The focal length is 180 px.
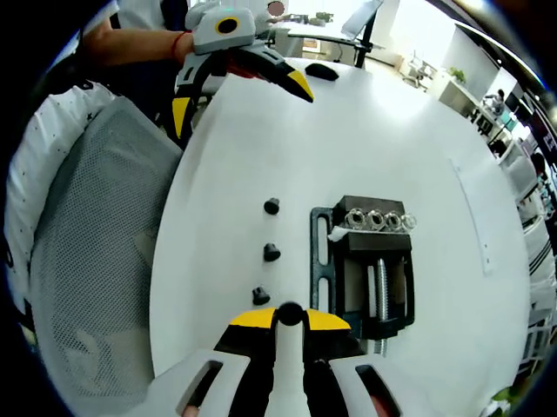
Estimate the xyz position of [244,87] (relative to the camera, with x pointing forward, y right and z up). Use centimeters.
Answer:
(34.6, -10.1, 32.4)

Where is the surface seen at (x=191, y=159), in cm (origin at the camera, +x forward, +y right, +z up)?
(25.1, -14.8, 10.0)

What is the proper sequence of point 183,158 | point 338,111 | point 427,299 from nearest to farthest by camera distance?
1. point 427,299
2. point 183,158
3. point 338,111

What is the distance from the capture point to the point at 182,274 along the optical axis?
7.33 inches

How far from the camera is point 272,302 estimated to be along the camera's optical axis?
0.598 ft

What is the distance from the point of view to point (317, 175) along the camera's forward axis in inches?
9.74

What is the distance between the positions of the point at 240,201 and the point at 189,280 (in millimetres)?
115

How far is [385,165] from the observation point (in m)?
0.268

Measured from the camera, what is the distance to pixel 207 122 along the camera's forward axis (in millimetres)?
288

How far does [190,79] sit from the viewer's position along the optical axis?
13.8cm

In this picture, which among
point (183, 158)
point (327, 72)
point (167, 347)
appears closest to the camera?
point (167, 347)

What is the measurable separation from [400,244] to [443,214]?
0.588 ft

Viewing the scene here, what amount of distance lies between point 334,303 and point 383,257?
0.232 ft

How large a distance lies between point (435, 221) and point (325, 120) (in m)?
0.266

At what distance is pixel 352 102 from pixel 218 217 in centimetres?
38.0

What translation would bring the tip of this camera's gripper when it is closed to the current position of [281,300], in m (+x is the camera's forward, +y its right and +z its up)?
(0.058, -0.009, -0.021)

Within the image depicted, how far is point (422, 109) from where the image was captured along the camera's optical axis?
1.307ft

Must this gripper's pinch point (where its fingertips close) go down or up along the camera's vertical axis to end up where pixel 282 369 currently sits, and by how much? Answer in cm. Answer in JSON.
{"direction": "down", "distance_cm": 9.7}

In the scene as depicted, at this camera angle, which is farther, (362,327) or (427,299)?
(427,299)

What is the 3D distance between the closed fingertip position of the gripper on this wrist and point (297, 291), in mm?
64

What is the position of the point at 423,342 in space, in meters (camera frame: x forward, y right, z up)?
(0.161, 0.190, -0.167)

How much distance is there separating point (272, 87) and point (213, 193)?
12.21 inches

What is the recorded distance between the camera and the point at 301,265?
200mm

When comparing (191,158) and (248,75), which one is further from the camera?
(191,158)

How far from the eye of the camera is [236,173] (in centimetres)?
24.2

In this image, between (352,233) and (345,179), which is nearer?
(352,233)

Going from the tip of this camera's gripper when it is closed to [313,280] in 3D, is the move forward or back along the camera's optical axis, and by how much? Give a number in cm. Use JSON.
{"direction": "forward", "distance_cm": 6.5}
